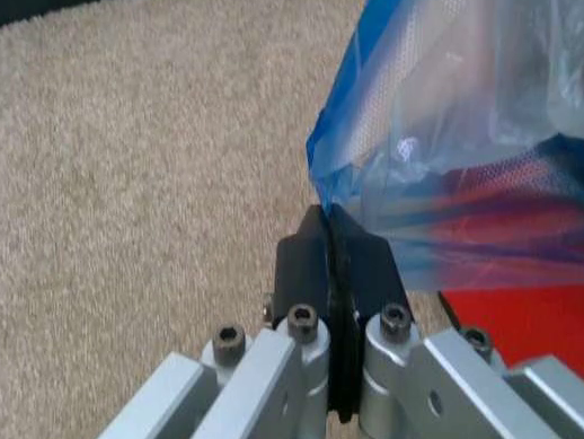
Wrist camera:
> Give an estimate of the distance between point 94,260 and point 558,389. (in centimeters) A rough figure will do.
~32 centimeters
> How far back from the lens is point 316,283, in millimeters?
~103 millimeters
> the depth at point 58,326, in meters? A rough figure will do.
~0.29 meters
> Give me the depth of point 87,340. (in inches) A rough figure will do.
~11 inches
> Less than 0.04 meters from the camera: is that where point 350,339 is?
no
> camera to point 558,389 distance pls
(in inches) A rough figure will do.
~3 inches
